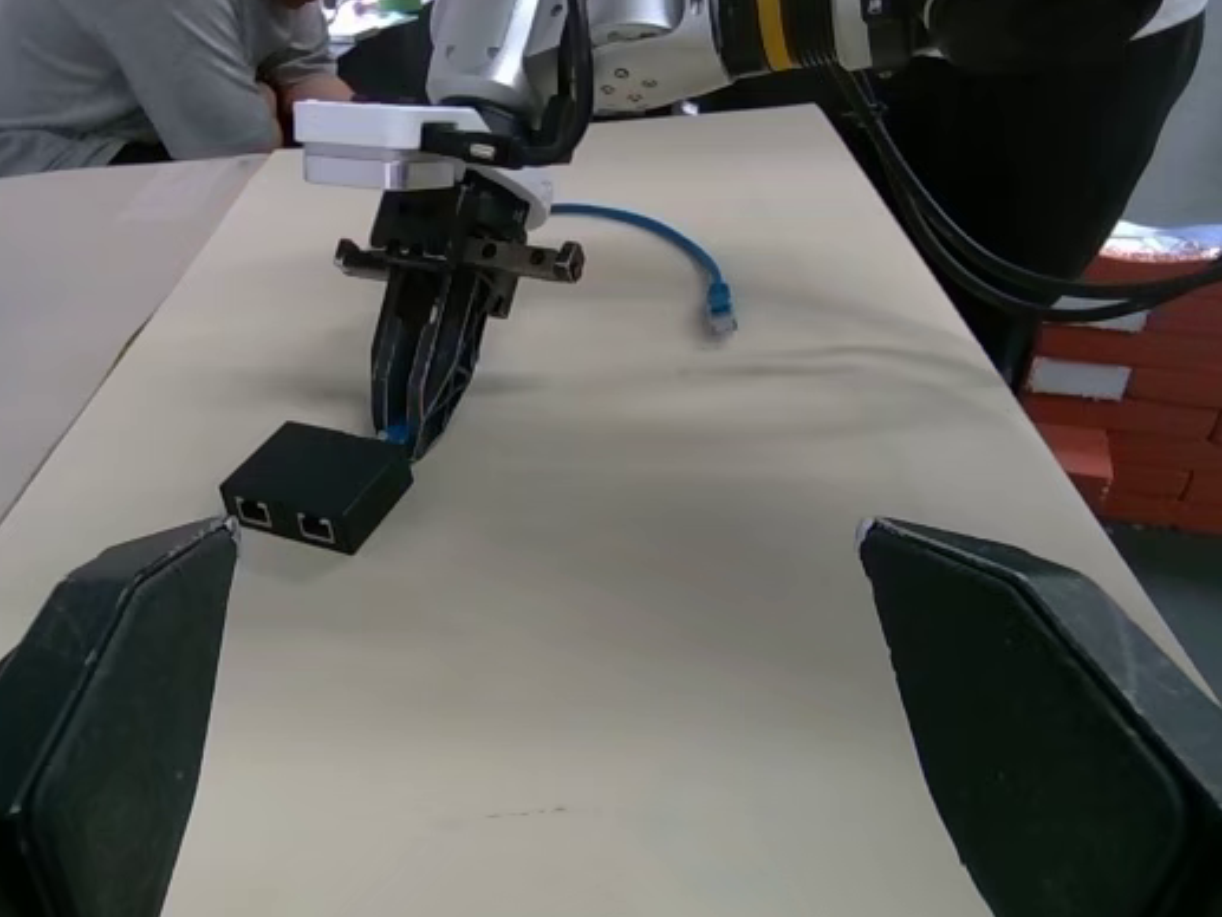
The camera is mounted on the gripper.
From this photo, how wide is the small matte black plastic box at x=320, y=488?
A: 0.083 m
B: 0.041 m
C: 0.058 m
C
